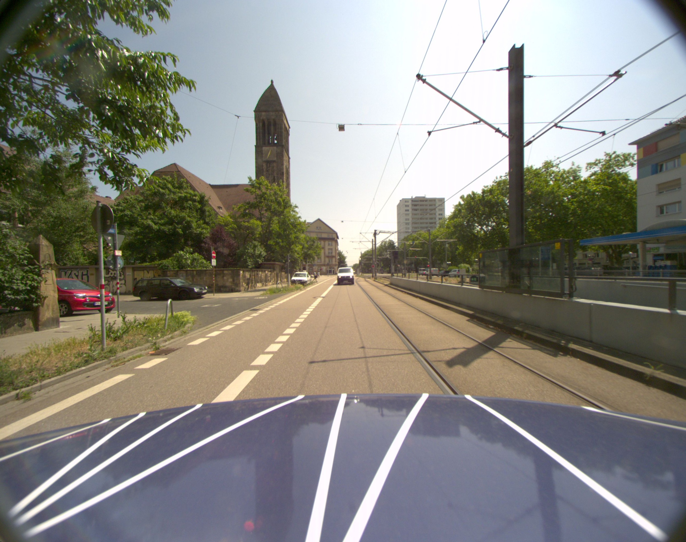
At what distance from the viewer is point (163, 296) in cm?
1525

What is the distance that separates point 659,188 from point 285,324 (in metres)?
51.1

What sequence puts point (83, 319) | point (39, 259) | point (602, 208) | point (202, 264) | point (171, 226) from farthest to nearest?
point (602, 208), point (171, 226), point (202, 264), point (83, 319), point (39, 259)

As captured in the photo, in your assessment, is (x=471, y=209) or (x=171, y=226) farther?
(x=471, y=209)

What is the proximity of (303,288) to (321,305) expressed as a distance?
11697 mm

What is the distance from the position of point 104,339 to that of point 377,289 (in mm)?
16810

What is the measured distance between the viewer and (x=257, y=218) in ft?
99.3

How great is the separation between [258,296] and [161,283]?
609 centimetres

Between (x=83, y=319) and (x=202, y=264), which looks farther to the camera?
(x=202, y=264)

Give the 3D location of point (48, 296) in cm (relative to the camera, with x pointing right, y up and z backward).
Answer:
(-840, -64, -683)

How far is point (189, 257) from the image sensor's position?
19573 millimetres

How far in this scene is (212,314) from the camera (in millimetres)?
10519

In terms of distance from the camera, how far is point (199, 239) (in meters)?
28.9

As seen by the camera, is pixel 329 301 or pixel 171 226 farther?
pixel 171 226

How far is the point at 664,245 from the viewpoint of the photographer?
100 ft

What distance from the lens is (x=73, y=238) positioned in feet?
73.7

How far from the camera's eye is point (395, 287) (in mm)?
20448

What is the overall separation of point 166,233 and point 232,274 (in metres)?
8.62

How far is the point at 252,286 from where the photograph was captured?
843 inches

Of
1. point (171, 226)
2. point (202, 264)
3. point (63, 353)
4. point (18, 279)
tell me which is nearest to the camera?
point (63, 353)

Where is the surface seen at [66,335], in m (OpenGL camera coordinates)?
(-7.89, -1.74, -6.83)

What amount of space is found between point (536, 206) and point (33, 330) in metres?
55.5

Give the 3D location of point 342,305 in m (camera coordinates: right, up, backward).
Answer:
(-0.07, -1.54, -11.75)
